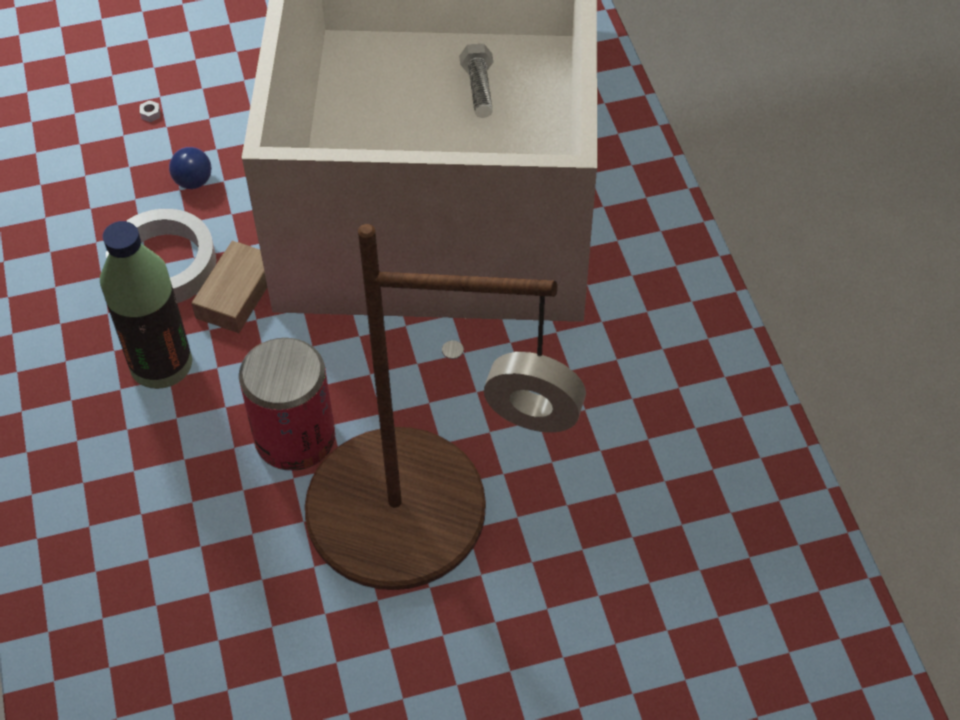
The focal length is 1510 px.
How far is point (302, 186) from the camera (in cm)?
130.7
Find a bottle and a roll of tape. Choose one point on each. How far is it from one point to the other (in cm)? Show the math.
Bottle: at (143, 309), depth ≈ 131.3 cm
Roll of tape: at (540, 379), depth ≈ 106.0 cm
Gap across the image ≈ 33.9 cm
Depth gap = 131.3 − 106.0 = 25.3 cm
Distance = √(gap across the image² + depth gap²) = √(33.9² + 25.3²) = 42.3 cm
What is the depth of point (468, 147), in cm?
157.8
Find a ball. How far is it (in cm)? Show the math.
Pixel: (190, 168)
Edges: (169, 168), (211, 168)
Span in pixels = 211 − 169 = 42 px
Actual span ≈ 4.2 cm
Distance = focal length × actual span ÷ span in pixels = 1510 × 4.2 ÷ 42 = 151.0 cm
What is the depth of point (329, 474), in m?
1.343
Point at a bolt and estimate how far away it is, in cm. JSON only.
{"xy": [478, 75], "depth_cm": 160.3}
